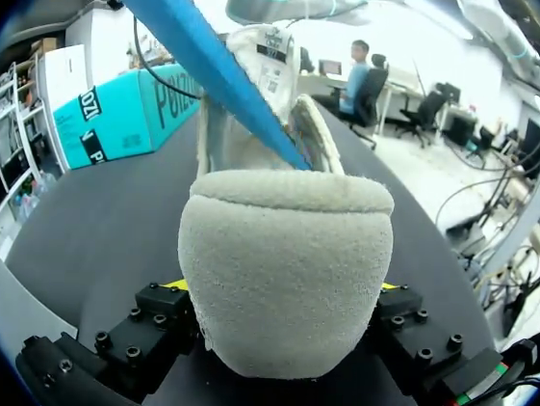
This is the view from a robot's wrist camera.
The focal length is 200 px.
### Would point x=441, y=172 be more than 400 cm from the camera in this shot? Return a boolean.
false

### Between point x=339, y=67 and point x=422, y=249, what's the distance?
299.5 cm

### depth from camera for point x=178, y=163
28.9 cm

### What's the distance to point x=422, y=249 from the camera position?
15.4 cm

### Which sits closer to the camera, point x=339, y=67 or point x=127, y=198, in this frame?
point x=127, y=198

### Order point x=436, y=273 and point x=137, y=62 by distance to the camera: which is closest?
point x=436, y=273

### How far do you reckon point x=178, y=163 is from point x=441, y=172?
274.7 cm

